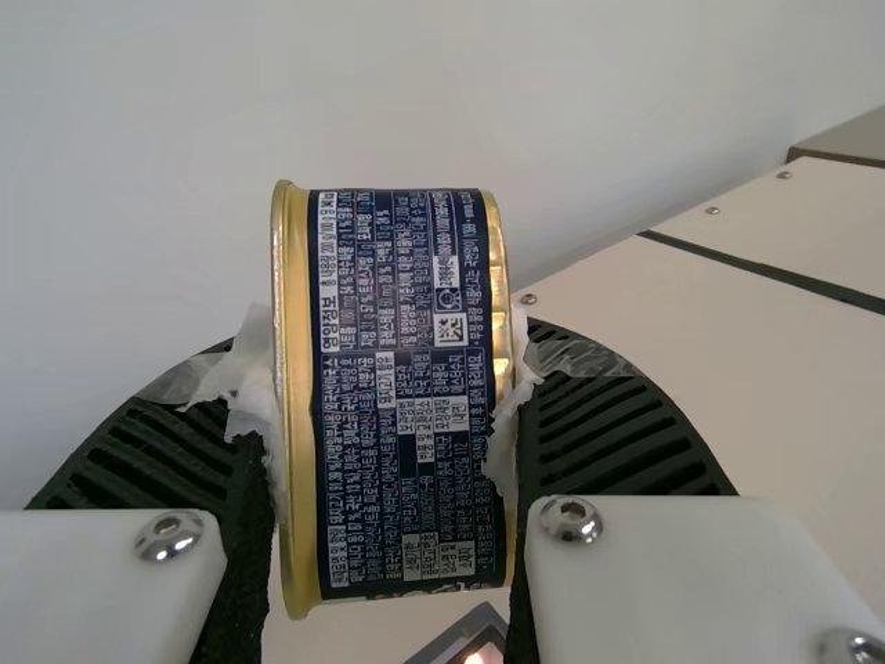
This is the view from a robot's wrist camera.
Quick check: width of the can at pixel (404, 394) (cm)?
It's about 4 centimetres across.
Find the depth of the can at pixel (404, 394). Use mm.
About 100 millimetres from the camera.
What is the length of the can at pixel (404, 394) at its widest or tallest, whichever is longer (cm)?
About 8 centimetres, I think.
